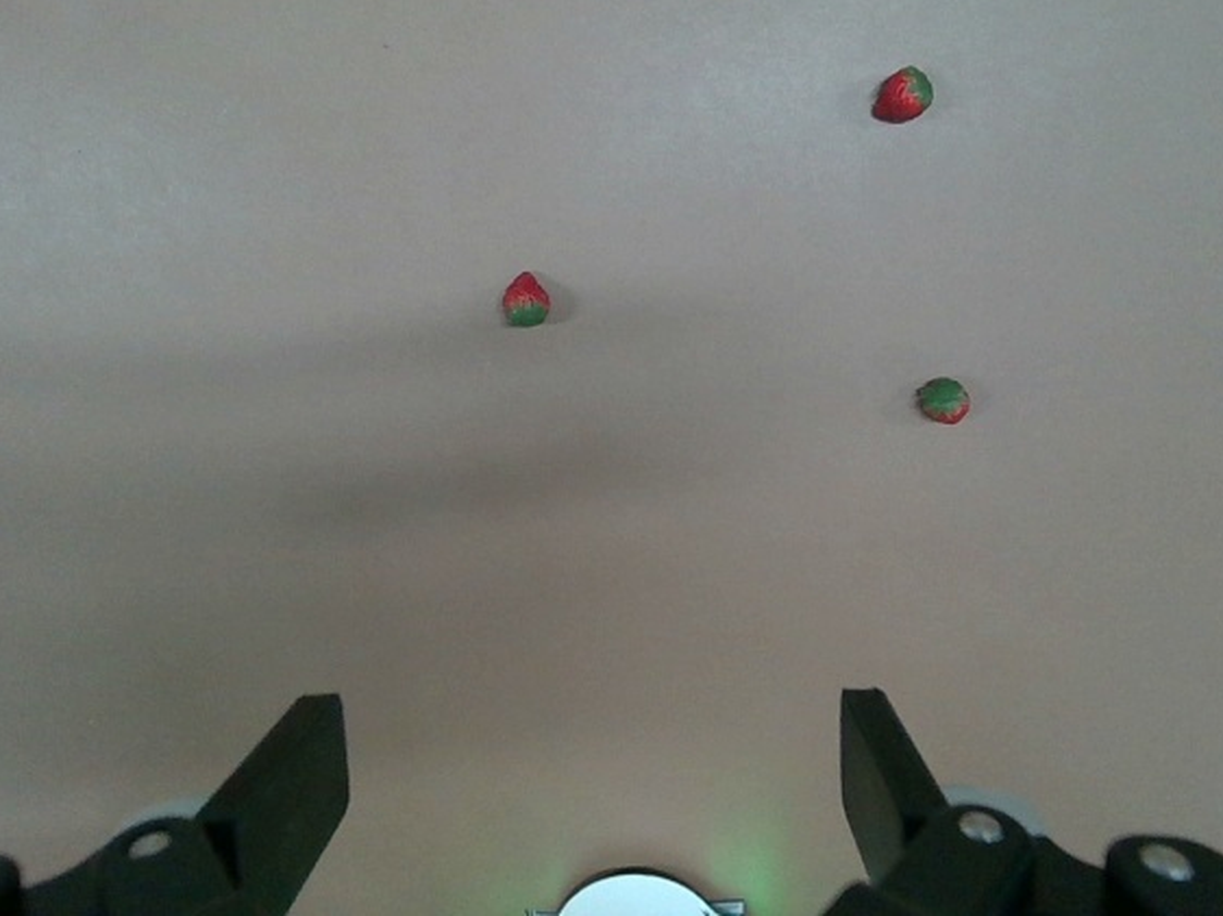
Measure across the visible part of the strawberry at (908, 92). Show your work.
True span ≈ 3.8 cm
Edge pixels: (873, 111), (929, 82)
Apparent span = sqrt((929 - 873)^2 + (111 - 82)^2) = 63 px
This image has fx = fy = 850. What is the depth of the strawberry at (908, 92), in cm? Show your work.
Depth = focal length * true span / apparent span = 850 * 3.8 / 63 = 51.3 cm
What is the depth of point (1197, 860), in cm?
9.3
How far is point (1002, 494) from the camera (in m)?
0.62
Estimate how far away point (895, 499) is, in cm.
62.4
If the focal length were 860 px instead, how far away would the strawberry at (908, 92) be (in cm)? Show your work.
Depth = focal length * true span / apparent span = 860 * 3.8 / 63 = 51.9 cm
